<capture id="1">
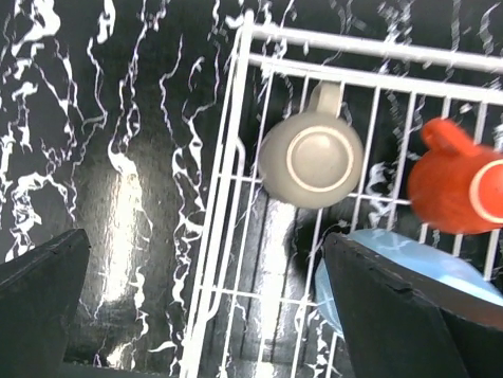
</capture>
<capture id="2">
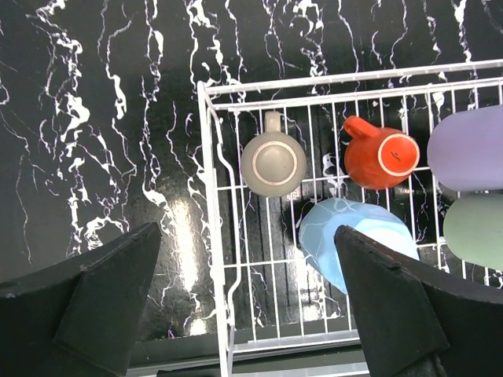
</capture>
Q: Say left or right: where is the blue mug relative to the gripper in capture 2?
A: Right
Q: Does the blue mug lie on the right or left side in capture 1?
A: Right
